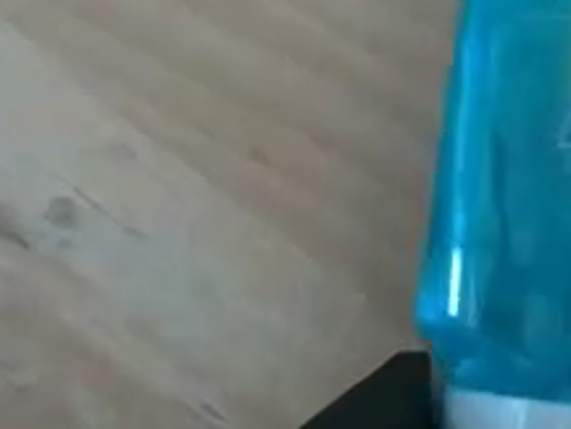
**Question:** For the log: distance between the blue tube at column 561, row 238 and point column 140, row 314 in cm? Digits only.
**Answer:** 5.6

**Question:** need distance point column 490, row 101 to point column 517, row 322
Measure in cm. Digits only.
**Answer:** 2.4

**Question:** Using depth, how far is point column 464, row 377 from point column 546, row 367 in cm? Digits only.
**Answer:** 0.9

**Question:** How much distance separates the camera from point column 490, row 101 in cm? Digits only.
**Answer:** 8.9

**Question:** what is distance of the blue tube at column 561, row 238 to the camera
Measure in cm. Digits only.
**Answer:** 8.5

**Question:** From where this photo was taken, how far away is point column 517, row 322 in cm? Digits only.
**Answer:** 8.6

